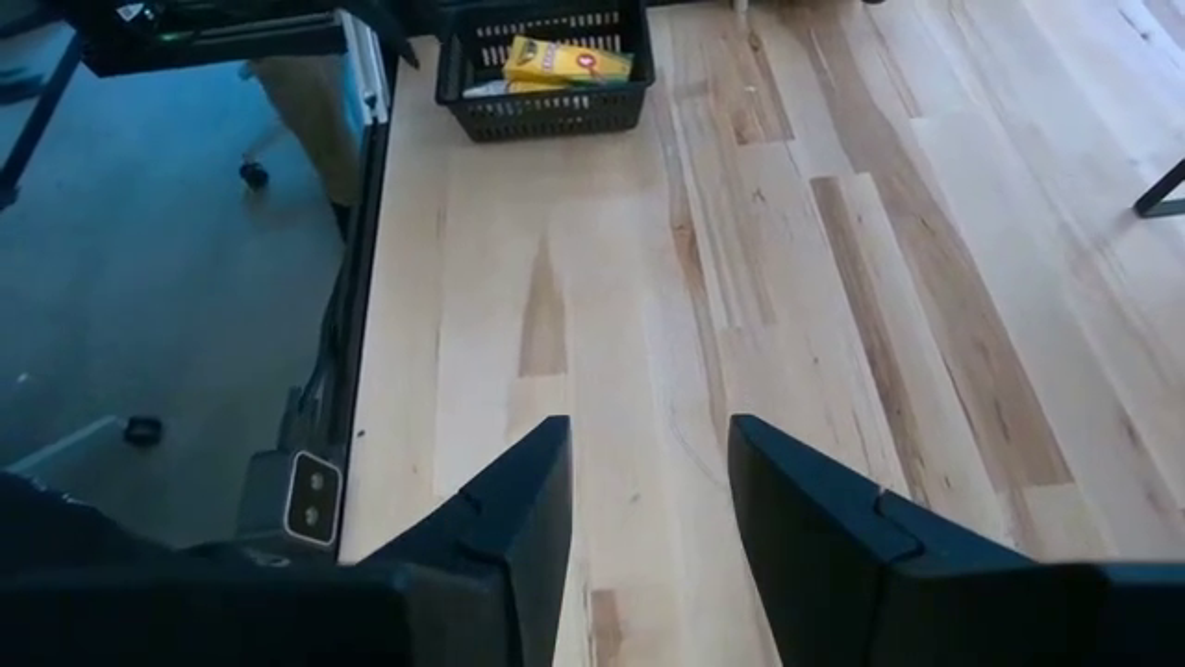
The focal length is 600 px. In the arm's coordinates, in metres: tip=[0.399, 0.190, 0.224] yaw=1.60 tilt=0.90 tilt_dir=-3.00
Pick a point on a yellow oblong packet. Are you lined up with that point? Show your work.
Yellow oblong packet: at (545, 62)
Going straight down, the gripper lands at: (687, 596)
Gap right in the picture: about -0.081 m
Gap up in the picture: about 0.377 m
Picture right, in the arm's axes = (cos(yaw), sin(yaw)) = (cos(1.60), sin(1.60)) = (-0.029, 1.000)
Picture up, in the arm's axes = (-sin(yaw), cos(yaw)) = (-1.000, -0.029)
Move = gap right * picture right + gap up * picture up = -0.081 * (-0.029, 1.000) + 0.377 * (-1.000, -0.029) = (-0.375, -0.092) m
Target = tip + move = (0.399, 0.190) + (-0.375, -0.092) = (0.024, 0.098) m
Length of the move = sqrt((-0.375)^2 + (-0.092)^2) = 0.386 m
Lined up (within 0.02 m)? 0.386 >= 0.02, so no
